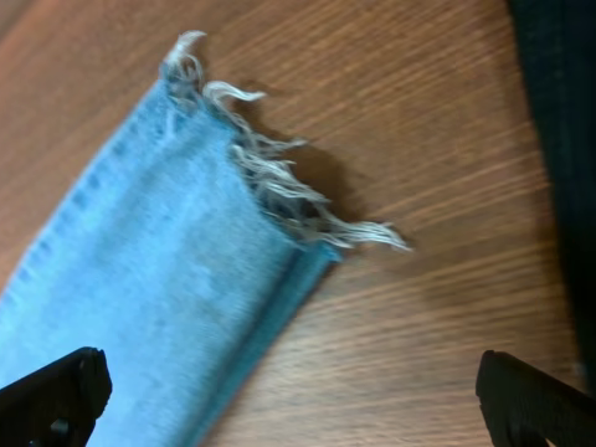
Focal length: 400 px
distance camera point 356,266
0.150 m

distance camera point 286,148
0.165 m

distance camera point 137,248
0.205 m

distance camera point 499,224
0.129 m

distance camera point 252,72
0.173 m

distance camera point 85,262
0.224 m

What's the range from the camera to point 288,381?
0.163 m

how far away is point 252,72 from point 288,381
0.131 m

